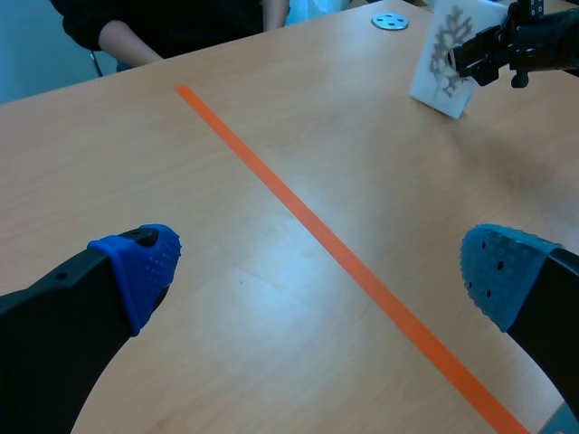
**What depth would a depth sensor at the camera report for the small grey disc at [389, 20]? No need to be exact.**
73 cm

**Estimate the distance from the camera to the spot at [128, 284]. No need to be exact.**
9 cm

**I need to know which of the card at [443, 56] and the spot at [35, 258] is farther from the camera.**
The card at [443, 56]

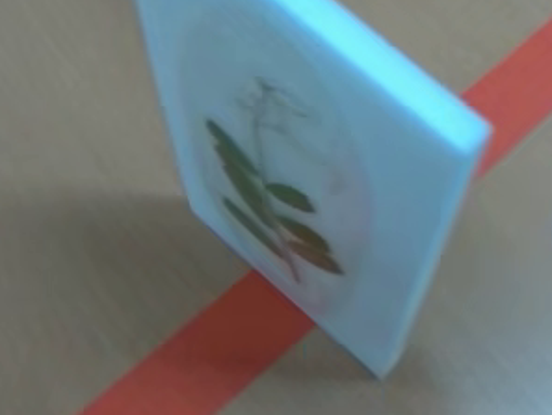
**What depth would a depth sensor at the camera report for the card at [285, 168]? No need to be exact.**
12 cm

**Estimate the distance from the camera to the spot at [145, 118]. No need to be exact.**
20 cm

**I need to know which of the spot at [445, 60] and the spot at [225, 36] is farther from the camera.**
The spot at [445, 60]

